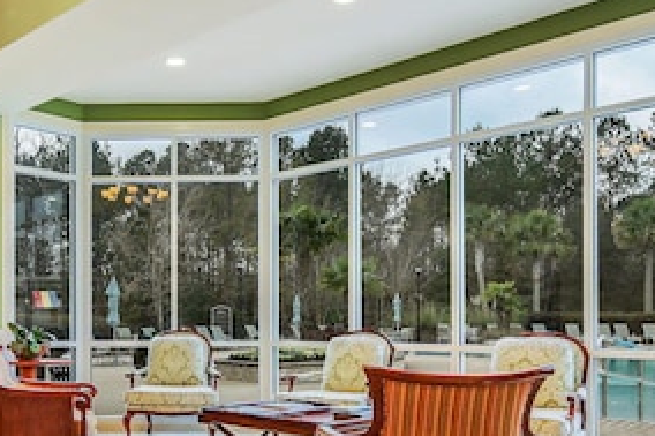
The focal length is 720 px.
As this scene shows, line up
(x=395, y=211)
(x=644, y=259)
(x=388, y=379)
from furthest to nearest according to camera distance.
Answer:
(x=395, y=211)
(x=644, y=259)
(x=388, y=379)

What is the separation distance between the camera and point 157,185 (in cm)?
739

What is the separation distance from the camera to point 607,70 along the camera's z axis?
5981 mm

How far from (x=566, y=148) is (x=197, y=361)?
347 cm

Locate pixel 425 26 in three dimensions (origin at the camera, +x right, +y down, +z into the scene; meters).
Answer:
(0.69, -1.43, 6.06)

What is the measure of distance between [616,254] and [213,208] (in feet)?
12.2

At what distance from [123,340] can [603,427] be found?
4.33 metres

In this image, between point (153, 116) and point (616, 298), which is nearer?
point (616, 298)

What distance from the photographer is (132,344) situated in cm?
705

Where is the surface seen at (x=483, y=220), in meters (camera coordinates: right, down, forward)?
(1.23, 0.06, 6.34)

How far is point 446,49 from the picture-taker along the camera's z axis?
260 inches

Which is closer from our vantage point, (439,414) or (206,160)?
(439,414)

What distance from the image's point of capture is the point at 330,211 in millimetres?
7245

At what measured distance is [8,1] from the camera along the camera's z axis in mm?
4894

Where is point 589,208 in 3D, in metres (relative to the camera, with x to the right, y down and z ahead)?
(1.88, -0.02, 5.87)

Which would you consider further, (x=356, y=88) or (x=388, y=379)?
(x=356, y=88)

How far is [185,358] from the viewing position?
21.0 ft

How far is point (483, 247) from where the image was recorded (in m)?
6.30

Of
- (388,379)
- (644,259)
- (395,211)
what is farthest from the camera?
(395,211)

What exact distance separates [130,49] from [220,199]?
8.77 ft

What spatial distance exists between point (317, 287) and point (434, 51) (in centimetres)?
236

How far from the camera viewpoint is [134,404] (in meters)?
5.88

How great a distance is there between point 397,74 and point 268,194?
170 cm
